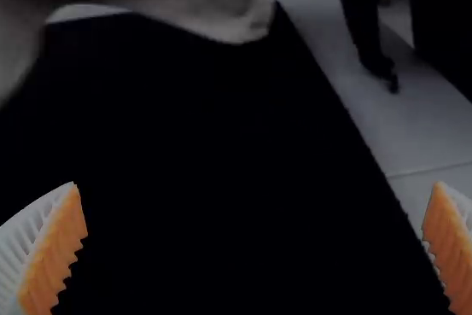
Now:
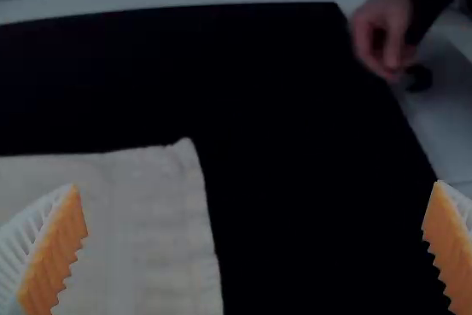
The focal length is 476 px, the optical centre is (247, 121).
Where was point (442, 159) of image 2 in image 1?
[387, 151]
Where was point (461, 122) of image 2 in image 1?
[407, 113]
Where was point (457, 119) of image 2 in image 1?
[402, 110]
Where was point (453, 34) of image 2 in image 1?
[406, 25]
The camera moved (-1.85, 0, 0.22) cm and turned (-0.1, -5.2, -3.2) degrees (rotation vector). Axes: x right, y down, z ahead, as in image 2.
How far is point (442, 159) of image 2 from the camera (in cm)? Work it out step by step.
Match in image 1: (387, 151)
Lens distortion: too large to triangulate
Depth ≈ 46.0 cm
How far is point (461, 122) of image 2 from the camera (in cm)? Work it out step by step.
Match in image 1: (407, 113)
Lens distortion: too large to triangulate
Depth ≈ 52.3 cm
